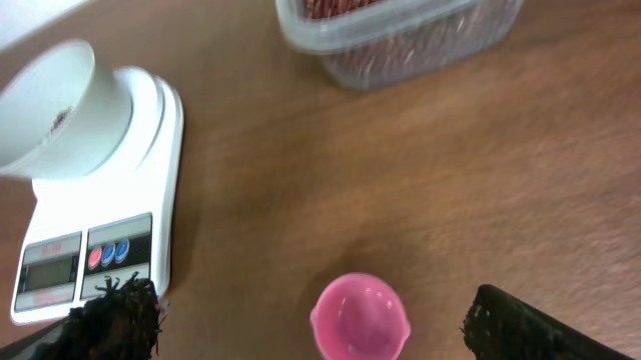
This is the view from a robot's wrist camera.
1. State how much farther from the camera pixel [33, 319] is than pixel [459, 307].
(A) 58 mm
(B) 88 mm
B
2. For this image, determine the depth of pixel [40, 286].
(A) 260 mm
(B) 145 mm
A
3. Camera distance of pixel [626, 223]?
(A) 248 mm
(B) 153 mm
(C) 402 mm
(D) 95 mm
B
4. Guess how far pixel [506, 228] is from the lens.
(A) 171 mm
(B) 96 mm
A
5. distance camera pixel [590, 238]
(A) 302 mm
(B) 585 mm
(C) 156 mm
(D) 81 mm
C
